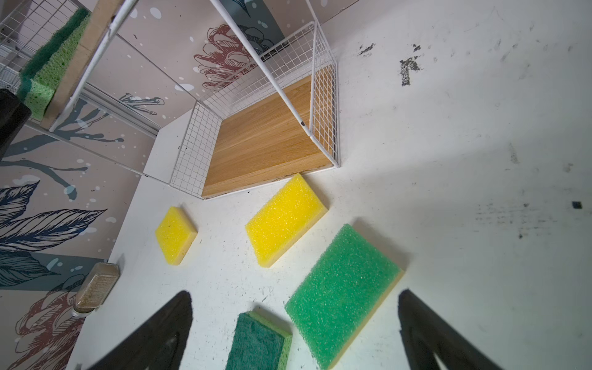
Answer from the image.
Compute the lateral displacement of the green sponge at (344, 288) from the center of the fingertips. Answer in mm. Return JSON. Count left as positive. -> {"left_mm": -51}
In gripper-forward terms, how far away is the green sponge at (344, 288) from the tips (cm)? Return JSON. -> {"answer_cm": 7.9}
